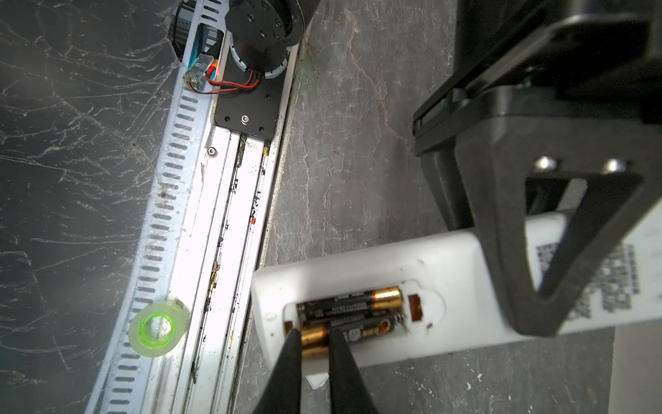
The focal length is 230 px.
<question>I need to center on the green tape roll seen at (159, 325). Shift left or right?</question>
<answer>Relative to the gripper, the green tape roll seen at (159, 325) is on the left.</answer>
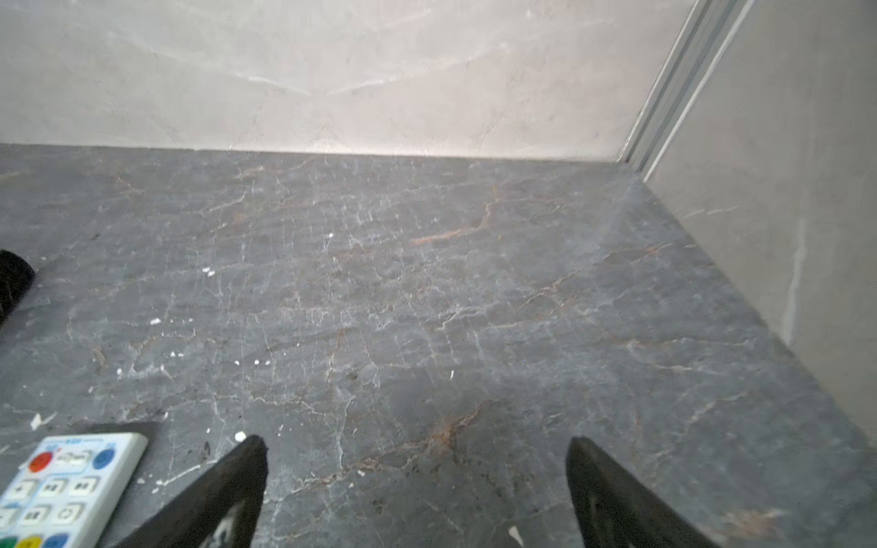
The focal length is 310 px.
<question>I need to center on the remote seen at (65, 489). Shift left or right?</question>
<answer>Relative to the gripper, the remote seen at (65, 489) is on the left.</answer>
